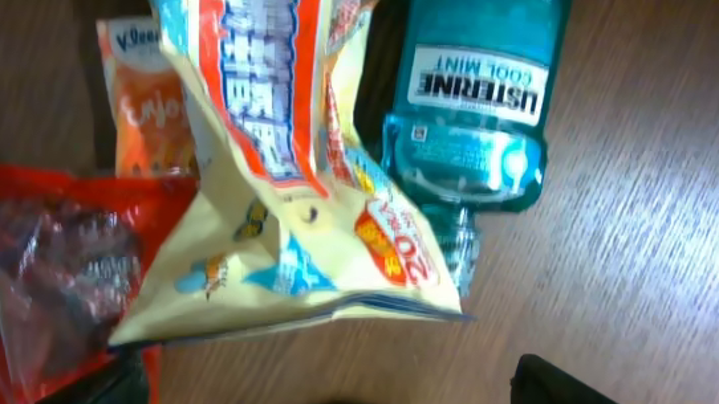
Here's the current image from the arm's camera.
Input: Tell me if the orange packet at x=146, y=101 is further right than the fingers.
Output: no
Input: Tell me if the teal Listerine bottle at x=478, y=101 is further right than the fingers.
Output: yes
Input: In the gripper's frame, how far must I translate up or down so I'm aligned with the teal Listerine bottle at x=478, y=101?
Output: 4.2 cm up
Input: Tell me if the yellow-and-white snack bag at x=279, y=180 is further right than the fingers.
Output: no
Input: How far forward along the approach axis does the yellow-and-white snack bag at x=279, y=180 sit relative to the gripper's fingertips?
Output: 6.0 cm
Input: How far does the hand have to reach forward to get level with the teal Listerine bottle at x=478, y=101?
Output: 10.8 cm
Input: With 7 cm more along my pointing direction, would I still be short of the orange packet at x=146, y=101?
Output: yes
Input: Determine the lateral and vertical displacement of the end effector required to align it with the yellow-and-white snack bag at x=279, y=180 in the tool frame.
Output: 1.6 cm to the left / 2.4 cm up
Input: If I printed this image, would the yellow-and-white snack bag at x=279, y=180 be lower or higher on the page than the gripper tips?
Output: higher
